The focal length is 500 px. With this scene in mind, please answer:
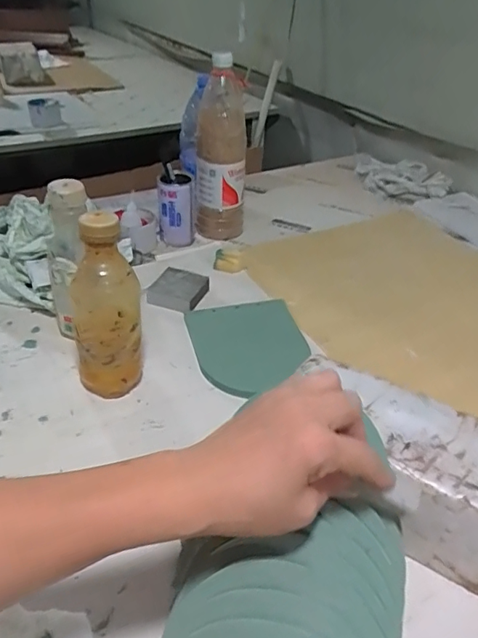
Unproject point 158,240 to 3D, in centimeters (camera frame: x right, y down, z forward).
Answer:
(-15.2, -14.8, 94.2)

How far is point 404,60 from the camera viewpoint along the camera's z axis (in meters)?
1.245

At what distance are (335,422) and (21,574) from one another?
7.54 inches

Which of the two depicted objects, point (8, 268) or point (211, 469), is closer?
point (211, 469)

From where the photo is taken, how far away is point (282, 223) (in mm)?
1041

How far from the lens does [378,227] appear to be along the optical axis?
1.003 metres

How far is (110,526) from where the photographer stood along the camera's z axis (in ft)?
0.865

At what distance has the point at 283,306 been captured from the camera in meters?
0.744

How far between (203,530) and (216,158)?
2.386 feet

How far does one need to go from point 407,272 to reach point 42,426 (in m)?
0.619

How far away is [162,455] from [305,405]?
0.091 meters

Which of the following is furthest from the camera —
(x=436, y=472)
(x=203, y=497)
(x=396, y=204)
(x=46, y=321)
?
(x=396, y=204)

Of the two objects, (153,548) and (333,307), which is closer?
(153,548)

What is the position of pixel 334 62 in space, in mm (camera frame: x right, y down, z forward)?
(266, -715, 1394)

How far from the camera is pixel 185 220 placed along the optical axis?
2.986ft

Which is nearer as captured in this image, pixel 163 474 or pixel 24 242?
pixel 163 474

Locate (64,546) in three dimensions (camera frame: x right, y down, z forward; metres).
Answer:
(-0.090, 0.117, 0.256)

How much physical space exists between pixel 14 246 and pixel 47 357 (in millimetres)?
195

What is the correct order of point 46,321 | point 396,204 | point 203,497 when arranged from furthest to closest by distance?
point 396,204, point 46,321, point 203,497

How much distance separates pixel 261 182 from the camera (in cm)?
121.4

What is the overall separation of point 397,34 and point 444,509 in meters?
1.209

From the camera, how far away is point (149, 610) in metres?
0.405

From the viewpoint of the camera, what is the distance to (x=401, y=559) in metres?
0.332
